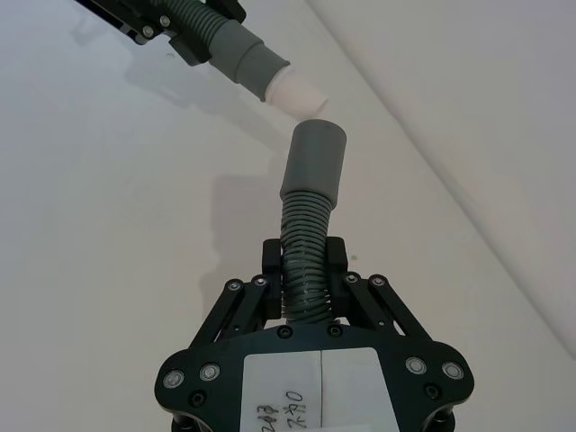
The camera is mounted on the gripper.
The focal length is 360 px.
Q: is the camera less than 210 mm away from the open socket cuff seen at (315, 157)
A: yes
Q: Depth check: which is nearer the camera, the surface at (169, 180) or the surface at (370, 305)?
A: the surface at (370, 305)
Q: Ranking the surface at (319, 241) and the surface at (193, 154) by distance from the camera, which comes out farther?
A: the surface at (193, 154)
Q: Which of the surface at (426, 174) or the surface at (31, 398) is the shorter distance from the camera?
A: the surface at (31, 398)
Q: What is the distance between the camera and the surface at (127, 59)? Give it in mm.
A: 283 mm
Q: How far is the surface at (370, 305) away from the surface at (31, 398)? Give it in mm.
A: 180 mm
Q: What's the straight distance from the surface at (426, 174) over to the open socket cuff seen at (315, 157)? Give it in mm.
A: 189 mm
